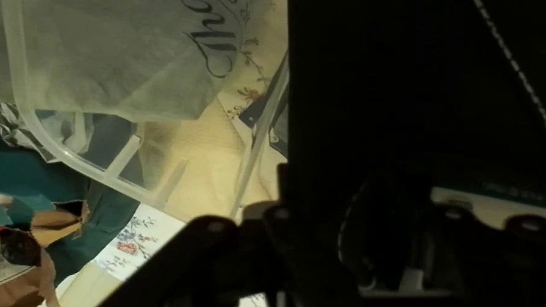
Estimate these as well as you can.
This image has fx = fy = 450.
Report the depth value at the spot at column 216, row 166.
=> 55.6 cm
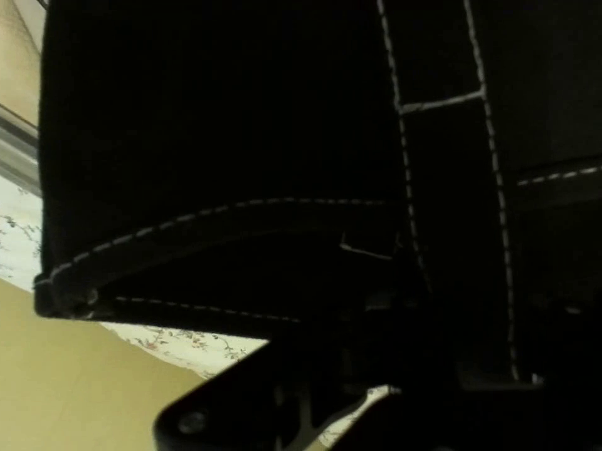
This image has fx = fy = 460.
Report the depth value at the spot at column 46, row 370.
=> 85.8 cm
